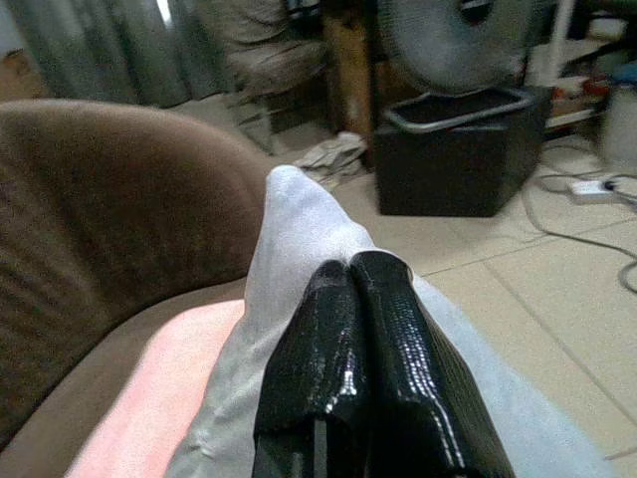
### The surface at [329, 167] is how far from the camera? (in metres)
Looks like 1.547 metres.

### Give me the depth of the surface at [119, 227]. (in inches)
It's 23.3 inches away.

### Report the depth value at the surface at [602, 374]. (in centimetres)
Its depth is about 86.9 centimetres.

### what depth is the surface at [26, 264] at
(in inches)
The surface at [26, 264] sits about 20.9 inches away.

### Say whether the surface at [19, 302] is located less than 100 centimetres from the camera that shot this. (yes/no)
Yes

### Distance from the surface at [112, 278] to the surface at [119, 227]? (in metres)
approx 0.080 metres

